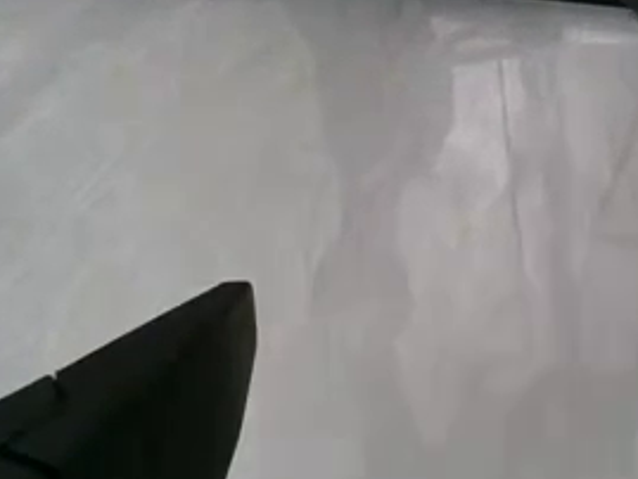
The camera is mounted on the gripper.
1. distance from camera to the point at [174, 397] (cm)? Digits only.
8.1
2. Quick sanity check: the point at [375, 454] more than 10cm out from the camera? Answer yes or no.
yes
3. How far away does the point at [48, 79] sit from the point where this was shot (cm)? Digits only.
36.1
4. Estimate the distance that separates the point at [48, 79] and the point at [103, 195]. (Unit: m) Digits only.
0.079
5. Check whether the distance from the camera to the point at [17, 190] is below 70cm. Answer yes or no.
yes
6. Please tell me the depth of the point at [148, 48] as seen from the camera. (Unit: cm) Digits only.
37.5
